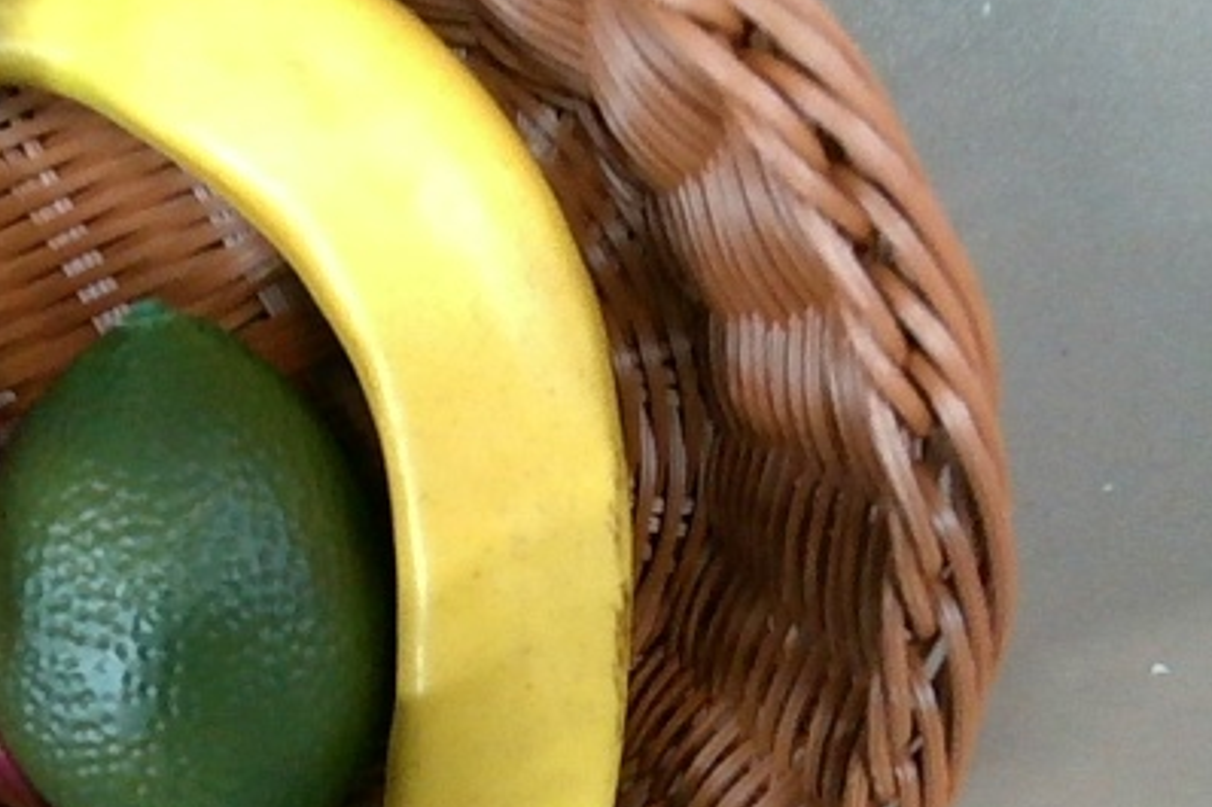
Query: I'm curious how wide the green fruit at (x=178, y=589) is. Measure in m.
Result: 0.072 m
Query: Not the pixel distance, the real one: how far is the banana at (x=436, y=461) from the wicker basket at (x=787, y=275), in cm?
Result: 5.2 cm
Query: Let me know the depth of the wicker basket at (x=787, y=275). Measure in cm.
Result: 15.1 cm
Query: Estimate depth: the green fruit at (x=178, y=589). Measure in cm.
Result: 15.9 cm
